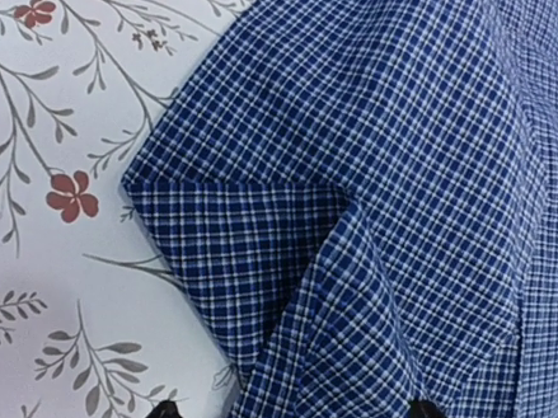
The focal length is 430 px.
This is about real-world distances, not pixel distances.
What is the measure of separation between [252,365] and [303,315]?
0.089 feet

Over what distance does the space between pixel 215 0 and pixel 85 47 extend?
5.9 cm

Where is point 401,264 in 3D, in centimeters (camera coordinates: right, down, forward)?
(5.0, 2.3, 17.3)

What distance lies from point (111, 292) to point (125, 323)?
0.01 m

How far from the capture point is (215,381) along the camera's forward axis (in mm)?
149

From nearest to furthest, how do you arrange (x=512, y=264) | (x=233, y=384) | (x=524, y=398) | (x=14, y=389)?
1. (x=14, y=389)
2. (x=233, y=384)
3. (x=512, y=264)
4. (x=524, y=398)

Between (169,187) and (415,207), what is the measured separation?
0.10 metres

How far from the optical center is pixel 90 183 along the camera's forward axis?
0.465 feet

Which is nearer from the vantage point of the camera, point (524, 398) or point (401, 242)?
point (401, 242)

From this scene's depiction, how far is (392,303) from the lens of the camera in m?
0.15

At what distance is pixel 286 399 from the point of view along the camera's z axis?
0.14 m

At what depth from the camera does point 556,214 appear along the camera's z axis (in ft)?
0.79

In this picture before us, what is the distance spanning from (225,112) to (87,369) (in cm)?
10.7

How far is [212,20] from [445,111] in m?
0.11

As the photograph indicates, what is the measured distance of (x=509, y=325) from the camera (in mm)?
174

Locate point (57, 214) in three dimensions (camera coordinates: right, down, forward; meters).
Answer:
(-0.076, 0.002, 0.136)

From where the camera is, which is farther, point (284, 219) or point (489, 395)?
point (489, 395)

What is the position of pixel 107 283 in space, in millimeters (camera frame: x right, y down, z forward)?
(-59, 26, 140)

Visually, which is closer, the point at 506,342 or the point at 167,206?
the point at 167,206

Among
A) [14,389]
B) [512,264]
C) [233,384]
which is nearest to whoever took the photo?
[14,389]

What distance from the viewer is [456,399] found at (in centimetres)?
17.9

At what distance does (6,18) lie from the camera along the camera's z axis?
134 mm

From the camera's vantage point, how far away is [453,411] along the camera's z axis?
179mm
